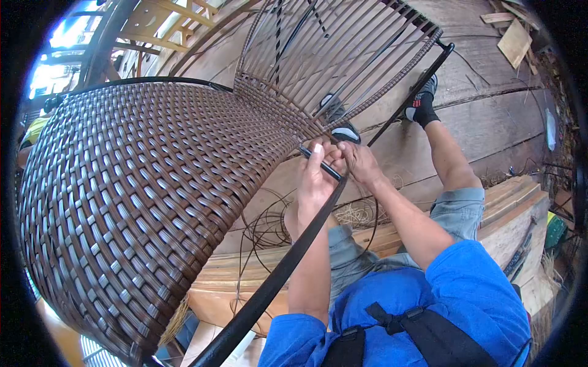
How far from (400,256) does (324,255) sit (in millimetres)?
236

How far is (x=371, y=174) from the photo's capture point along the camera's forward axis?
1.198 feet

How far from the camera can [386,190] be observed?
34.9cm

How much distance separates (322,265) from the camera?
32.6 cm

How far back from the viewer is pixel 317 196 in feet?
1.072

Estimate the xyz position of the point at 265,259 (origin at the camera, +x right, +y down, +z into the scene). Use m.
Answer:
(-0.160, 0.330, 0.832)

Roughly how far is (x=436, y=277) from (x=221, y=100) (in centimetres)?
49.2

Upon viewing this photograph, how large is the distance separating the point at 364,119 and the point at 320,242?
0.568 metres

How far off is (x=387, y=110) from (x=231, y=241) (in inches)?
44.35

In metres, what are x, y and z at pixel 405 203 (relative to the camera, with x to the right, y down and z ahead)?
(0.207, 0.028, 0.324)

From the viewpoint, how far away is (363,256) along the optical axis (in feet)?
1.497

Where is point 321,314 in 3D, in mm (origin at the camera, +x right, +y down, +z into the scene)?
(41, 242, 302)

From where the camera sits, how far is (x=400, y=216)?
317mm

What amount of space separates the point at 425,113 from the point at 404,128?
12.1 centimetres

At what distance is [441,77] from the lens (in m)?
0.515

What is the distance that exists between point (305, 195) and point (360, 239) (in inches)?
17.54

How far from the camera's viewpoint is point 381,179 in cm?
36.6

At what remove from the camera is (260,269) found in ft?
2.490
